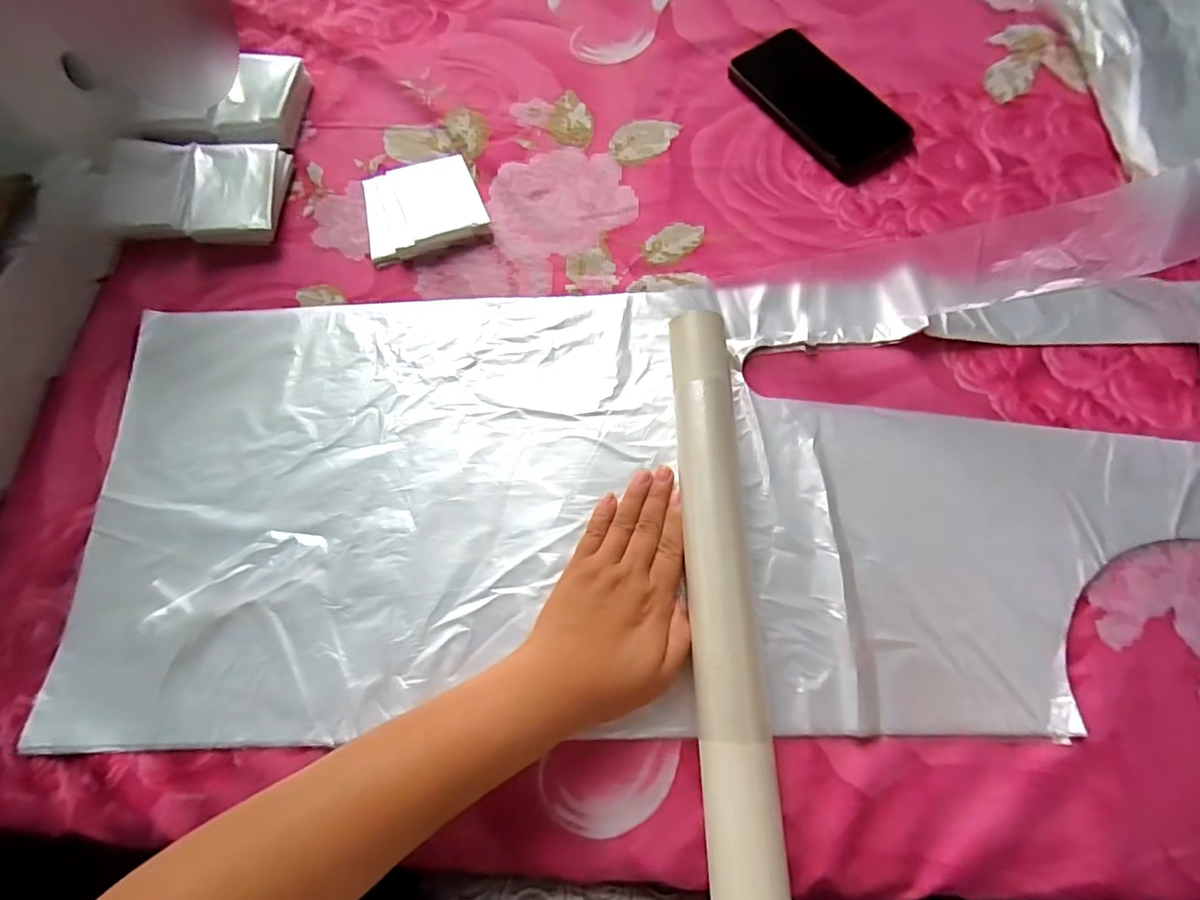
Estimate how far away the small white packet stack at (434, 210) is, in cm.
45.0
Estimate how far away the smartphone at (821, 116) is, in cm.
46.9
